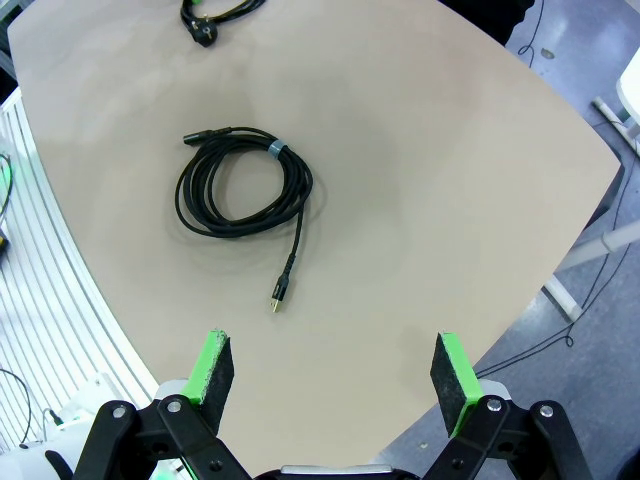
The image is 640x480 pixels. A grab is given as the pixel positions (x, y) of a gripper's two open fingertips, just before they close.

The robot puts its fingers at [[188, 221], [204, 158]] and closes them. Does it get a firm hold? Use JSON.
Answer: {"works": false, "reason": "too_narrow"}

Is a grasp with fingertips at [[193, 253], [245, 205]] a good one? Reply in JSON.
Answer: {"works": true}

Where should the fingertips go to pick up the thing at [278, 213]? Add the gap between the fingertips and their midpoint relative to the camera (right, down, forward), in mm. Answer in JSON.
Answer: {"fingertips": [[196, 246], [231, 208]], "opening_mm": 54, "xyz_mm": [-111, -20, 366]}

